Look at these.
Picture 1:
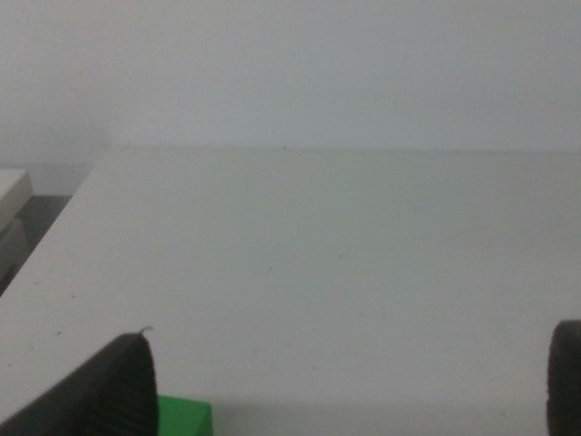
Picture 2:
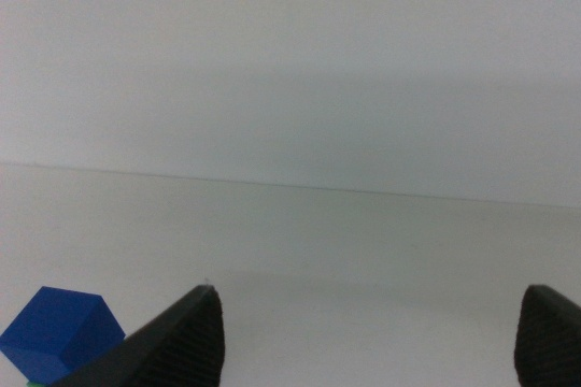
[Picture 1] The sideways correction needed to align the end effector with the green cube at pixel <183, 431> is 2.6 in left.
